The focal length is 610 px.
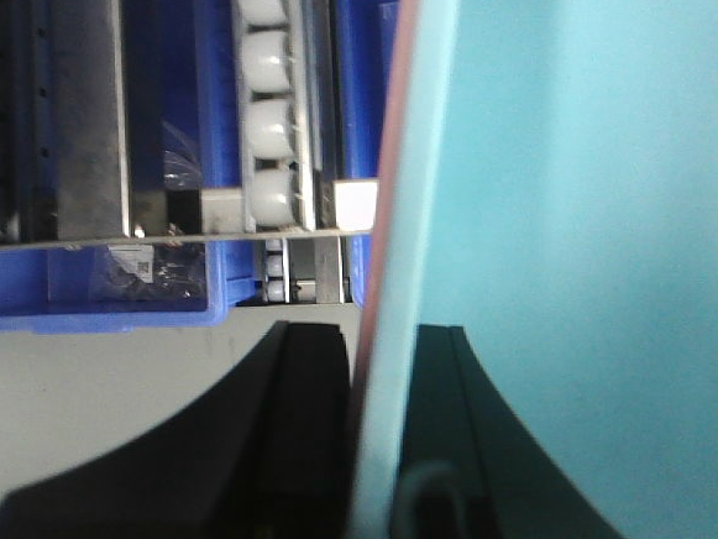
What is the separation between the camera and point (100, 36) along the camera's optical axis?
299 millimetres

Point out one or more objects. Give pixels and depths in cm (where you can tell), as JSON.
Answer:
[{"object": "blue wall", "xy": [571, 213], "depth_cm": 16.9}, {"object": "grey floor", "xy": [103, 398]}]

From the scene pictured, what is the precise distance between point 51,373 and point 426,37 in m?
1.078

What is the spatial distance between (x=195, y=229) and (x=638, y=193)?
23.9 centimetres

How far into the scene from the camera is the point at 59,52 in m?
0.303

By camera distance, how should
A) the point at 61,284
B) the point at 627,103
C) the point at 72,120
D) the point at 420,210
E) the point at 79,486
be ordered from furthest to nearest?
the point at 61,284, the point at 72,120, the point at 627,103, the point at 420,210, the point at 79,486

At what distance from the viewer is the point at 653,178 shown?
6.65 inches

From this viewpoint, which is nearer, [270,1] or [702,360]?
[702,360]

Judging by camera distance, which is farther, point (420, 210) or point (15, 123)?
point (15, 123)

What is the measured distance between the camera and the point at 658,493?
177 millimetres

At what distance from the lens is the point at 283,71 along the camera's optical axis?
12.56 inches

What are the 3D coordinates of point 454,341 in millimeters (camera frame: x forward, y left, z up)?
(106, -16, -12)

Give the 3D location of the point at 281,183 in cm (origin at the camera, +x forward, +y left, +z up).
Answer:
(32.8, 4.2, 4.7)

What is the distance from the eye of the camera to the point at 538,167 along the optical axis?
17.0 cm

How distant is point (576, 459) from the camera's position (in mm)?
174

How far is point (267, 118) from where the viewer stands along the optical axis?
321mm

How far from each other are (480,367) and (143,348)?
37.14 inches
